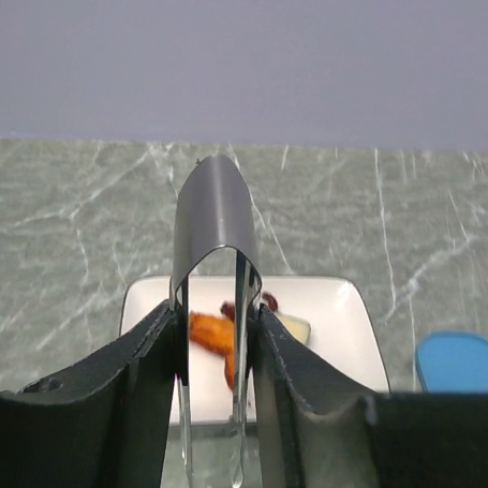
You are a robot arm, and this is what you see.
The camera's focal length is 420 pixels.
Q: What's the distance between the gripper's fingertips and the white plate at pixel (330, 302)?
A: Something like 0.33m.
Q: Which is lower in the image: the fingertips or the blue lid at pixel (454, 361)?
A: In the image, the blue lid at pixel (454, 361) appears lower than the fingertips.
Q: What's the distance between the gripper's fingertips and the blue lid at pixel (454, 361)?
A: Something like 0.39m.
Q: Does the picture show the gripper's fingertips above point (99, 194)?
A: No.
